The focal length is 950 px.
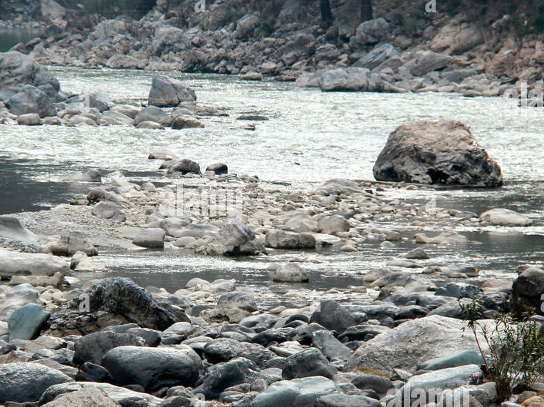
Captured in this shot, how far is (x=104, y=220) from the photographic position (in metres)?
10.4

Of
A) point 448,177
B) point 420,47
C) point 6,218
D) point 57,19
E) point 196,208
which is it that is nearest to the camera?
point 6,218

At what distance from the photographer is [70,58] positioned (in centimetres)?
4846

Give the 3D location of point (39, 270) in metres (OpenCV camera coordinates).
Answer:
(-2.01, 0.58, 8.07)

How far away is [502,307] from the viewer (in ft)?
23.1

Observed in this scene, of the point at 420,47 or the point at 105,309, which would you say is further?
the point at 420,47

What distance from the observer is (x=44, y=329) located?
19.9 ft

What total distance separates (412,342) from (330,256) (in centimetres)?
388

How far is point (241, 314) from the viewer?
676cm

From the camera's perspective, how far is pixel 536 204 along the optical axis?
12374mm

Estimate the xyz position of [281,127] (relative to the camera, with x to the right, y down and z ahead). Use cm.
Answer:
(20, -169, 2111)

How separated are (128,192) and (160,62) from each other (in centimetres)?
3402

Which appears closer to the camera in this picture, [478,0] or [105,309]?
[105,309]

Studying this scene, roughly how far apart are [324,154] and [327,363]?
11.8 meters

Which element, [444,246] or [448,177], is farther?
[448,177]

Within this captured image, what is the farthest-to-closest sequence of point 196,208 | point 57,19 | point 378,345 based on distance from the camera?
1. point 57,19
2. point 196,208
3. point 378,345

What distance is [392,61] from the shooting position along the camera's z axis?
38.2m

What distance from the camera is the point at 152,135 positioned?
19205mm

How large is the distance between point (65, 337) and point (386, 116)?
1880 centimetres

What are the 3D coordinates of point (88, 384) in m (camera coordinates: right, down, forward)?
(-0.88, 0.87, 4.49)

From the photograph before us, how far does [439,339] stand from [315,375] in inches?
33.8

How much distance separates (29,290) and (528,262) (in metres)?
4.67

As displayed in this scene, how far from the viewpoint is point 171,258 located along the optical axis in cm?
894
